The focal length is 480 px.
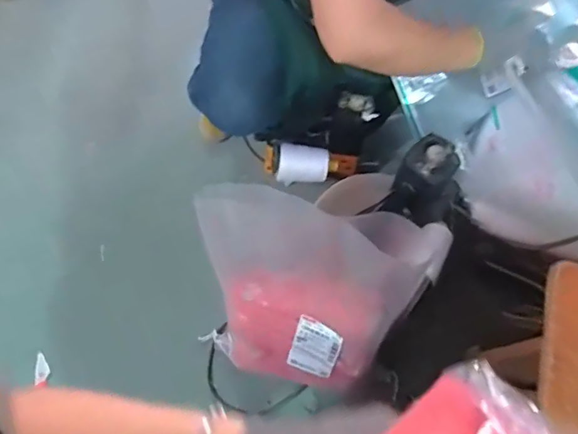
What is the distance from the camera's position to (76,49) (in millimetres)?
1214

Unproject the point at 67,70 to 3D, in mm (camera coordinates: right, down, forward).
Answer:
(-558, -368, 1213)

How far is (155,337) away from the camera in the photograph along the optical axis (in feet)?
4.560

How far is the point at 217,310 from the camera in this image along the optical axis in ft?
4.663

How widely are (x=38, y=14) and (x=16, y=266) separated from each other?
0.665 meters

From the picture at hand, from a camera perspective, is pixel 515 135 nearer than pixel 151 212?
Yes

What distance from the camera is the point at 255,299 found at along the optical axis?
2.539 ft

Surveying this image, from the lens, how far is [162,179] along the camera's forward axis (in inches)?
50.27

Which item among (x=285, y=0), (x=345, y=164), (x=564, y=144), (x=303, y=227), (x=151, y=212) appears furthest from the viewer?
(x=151, y=212)

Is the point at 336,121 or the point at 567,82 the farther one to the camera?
the point at 336,121

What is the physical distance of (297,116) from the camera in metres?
0.915

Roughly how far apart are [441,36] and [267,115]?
323 millimetres

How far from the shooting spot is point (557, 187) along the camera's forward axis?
2.306 ft

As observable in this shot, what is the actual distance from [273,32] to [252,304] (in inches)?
17.64

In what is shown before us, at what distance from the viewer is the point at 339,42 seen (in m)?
0.636

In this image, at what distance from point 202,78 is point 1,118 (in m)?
0.650

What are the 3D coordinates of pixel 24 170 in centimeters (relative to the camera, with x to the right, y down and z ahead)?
(-64.1, -11.3, 116.9)

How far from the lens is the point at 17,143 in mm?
1166

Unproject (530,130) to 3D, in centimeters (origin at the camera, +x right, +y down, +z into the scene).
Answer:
(37.4, -13.4, 74.7)

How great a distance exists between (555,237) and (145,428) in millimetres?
600

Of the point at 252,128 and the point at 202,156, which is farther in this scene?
the point at 202,156

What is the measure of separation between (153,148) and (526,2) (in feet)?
2.863

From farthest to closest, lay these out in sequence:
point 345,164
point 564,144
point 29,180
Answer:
1. point 29,180
2. point 345,164
3. point 564,144
